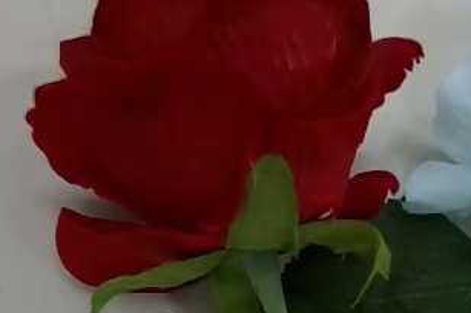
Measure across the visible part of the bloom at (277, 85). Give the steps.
Actual size ≈ 8.6 cm
Opposite edges: (36, 145), (421, 50)
Size in the image = √((421 - 36)² + (145 - 50)²) = 397 px
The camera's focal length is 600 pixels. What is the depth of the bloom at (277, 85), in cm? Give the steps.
Depth = focal length × actual size / size in the image = 600 × 8.6 / 397 = 13.0 cm
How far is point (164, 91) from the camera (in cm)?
11.9
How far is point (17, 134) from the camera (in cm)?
15.5
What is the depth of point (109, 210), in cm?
16.4
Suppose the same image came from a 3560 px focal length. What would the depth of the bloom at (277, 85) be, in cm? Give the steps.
Depth = focal length × actual size / size in the image = 3560 × 8.6 / 397 = 77.1 cm
